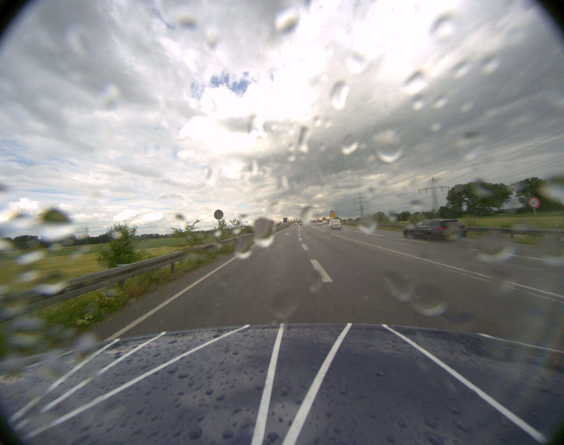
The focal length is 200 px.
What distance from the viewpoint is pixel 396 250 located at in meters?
10.3

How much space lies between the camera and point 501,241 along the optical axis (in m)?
11.9

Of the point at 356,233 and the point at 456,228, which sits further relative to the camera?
the point at 356,233

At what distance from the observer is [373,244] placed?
13216mm

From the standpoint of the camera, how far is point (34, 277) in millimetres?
25097

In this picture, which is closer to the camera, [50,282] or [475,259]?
[475,259]

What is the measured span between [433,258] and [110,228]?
762 inches

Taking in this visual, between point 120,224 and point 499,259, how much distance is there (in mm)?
20412

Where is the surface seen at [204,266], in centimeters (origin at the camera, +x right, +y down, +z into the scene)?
(-321, 172, 808)

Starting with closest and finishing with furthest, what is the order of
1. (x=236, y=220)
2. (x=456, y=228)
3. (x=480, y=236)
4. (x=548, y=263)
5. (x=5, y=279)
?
1. (x=548, y=263)
2. (x=480, y=236)
3. (x=456, y=228)
4. (x=5, y=279)
5. (x=236, y=220)

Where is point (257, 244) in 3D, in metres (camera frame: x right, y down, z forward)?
(-2.07, 1.57, 15.92)

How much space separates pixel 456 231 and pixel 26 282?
4032 centimetres

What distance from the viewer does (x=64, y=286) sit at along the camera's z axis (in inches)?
809

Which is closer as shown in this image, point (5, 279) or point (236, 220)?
point (5, 279)

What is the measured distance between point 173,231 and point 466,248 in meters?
25.5

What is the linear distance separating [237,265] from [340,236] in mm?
13518

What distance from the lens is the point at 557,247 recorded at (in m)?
9.40

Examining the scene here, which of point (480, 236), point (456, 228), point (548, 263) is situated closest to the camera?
point (548, 263)

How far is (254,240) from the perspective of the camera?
18.6 meters

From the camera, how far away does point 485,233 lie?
10531mm

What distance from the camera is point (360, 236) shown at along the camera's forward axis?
18.4 meters

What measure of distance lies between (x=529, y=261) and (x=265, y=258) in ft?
32.6

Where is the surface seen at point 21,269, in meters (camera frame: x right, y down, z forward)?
(-46.91, 8.02, 35.47)
